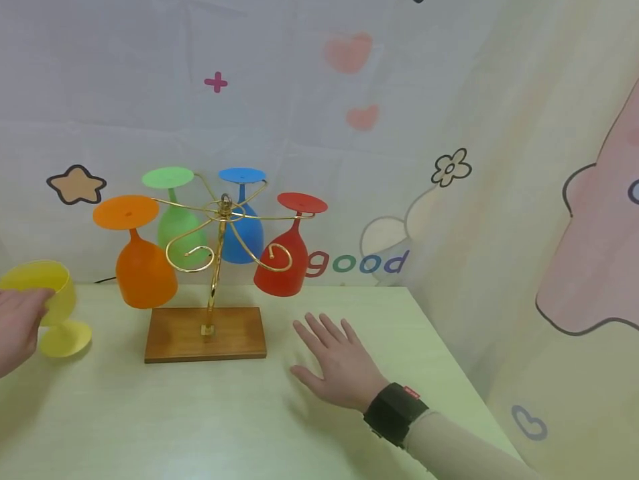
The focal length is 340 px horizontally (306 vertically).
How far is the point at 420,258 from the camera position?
33.88 inches

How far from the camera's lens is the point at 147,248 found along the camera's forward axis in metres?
0.440

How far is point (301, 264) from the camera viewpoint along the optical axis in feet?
1.825

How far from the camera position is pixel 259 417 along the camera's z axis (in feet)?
1.718

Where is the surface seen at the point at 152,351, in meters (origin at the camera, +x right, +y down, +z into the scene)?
(-0.288, 0.214, 0.561)

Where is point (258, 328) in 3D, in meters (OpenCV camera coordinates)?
(-0.121, 0.193, 0.668)

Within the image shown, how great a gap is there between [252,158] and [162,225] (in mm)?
208

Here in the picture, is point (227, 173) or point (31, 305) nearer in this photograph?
point (31, 305)

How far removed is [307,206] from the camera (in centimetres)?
50.9

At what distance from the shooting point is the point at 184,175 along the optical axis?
0.493 metres

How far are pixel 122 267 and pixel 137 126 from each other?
0.889 feet

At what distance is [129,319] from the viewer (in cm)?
61.2

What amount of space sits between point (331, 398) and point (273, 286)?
20.1 cm

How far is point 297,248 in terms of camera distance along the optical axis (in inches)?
21.45

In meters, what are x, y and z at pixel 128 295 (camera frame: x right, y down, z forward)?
(-0.277, 0.089, 0.470)

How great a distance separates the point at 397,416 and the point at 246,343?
1.009 feet

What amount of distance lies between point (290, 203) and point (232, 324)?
315 mm

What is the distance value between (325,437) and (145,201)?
46.9 centimetres

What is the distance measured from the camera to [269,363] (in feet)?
2.028
